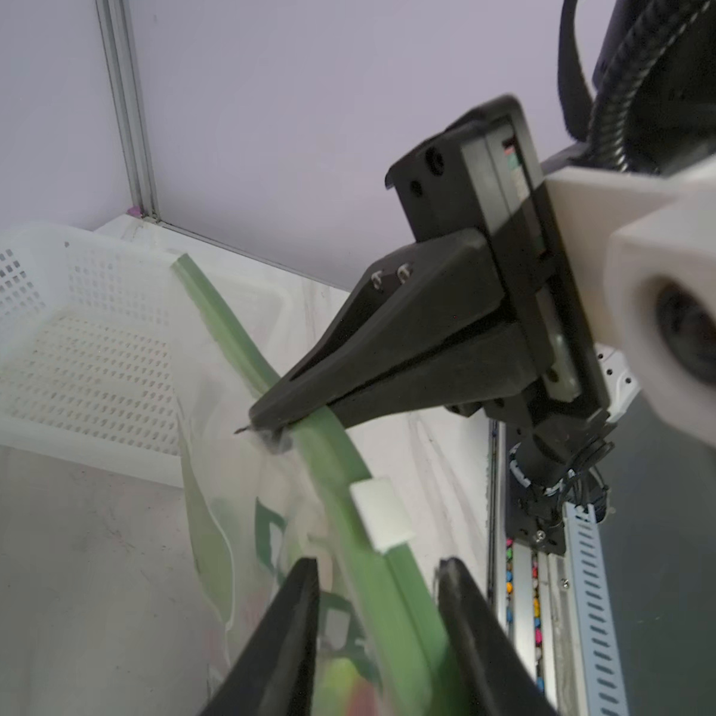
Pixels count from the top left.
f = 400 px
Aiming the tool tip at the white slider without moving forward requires 0.001 m left and 0.022 m up.
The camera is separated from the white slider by 0.084 m.
